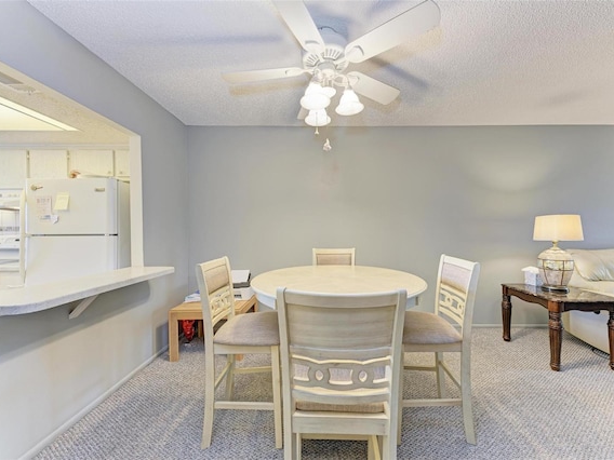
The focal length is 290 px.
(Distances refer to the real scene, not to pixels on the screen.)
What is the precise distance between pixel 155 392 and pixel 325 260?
1575 mm

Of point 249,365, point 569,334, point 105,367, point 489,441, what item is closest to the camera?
point 489,441

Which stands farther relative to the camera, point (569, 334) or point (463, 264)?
point (569, 334)

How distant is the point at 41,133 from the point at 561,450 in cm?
495

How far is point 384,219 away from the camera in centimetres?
326

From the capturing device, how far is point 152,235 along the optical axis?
263cm

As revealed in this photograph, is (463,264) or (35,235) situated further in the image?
(35,235)

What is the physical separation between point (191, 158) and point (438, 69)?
2613 millimetres

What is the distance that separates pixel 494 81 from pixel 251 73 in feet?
6.28

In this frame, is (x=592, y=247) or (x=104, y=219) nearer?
(x=104, y=219)

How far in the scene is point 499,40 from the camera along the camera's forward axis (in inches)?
67.3

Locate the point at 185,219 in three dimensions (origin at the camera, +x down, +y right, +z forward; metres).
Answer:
(-0.11, -1.34, 3.28)

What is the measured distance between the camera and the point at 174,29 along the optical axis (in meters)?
1.69

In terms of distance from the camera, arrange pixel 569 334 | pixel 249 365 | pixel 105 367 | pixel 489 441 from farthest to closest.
pixel 569 334 > pixel 249 365 > pixel 105 367 > pixel 489 441

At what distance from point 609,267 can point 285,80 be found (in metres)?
3.52

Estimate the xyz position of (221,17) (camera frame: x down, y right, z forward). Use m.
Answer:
(-1.15, -0.46, 1.58)

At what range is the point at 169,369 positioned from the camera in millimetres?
2375

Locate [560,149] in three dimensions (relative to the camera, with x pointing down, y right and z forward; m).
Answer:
(-0.91, 2.88, 3.11)

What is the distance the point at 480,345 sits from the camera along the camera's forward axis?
2.70 metres

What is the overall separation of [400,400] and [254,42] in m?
2.20

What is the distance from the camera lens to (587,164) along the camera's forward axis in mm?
3095

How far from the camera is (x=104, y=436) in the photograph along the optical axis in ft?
5.35

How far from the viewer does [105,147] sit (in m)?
3.26
